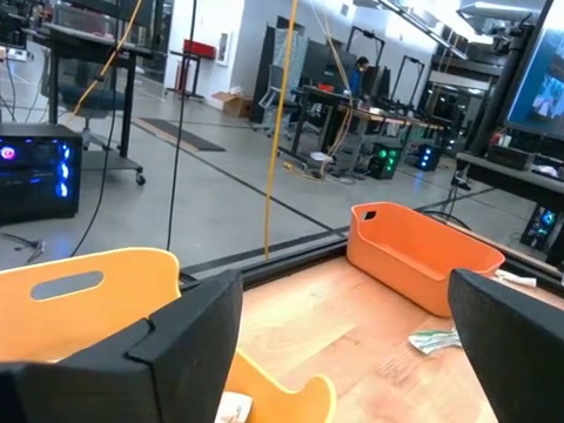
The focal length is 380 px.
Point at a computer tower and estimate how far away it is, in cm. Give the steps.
Position in the image: (21, 156)
Edge pixels: (21, 123), (21, 221)
Size in pixels = 221 − 123 = 98 px
Actual size ≈ 47.2 cm
Depth = focal length × actual size / size in pixels = 380 × 47.2 / 98 = 183.0 cm
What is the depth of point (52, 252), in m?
1.708
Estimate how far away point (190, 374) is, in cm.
7.2
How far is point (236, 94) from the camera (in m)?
5.023
